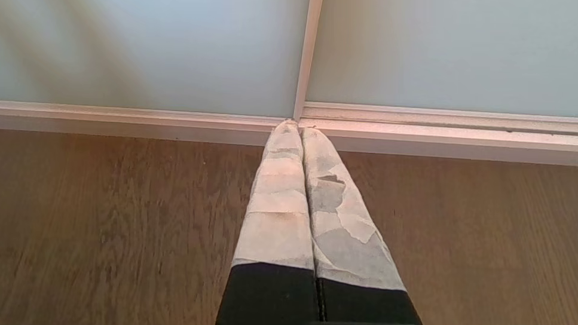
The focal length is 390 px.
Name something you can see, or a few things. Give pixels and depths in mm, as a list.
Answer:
- door [117,20]: 521 mm

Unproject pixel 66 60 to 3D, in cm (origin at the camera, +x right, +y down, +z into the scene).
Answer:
(-36.4, -16.7, 60.2)

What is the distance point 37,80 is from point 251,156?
419mm

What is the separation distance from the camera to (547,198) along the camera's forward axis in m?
0.833

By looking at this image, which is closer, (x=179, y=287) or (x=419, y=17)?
(x=419, y=17)

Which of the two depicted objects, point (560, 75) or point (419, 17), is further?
point (560, 75)

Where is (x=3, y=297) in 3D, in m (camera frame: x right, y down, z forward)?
(-0.508, 0.241, 0.649)

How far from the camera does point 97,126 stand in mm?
762

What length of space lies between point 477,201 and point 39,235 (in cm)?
86.9

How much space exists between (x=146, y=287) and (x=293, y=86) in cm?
44.2

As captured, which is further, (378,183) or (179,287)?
(378,183)

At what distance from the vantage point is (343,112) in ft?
2.350

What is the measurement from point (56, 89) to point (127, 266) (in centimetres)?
35.1

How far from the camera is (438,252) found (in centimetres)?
76.2

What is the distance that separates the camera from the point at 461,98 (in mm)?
664

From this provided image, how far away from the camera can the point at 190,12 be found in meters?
0.509

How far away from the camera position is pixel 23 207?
0.719 meters

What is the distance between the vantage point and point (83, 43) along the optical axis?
56.4 centimetres
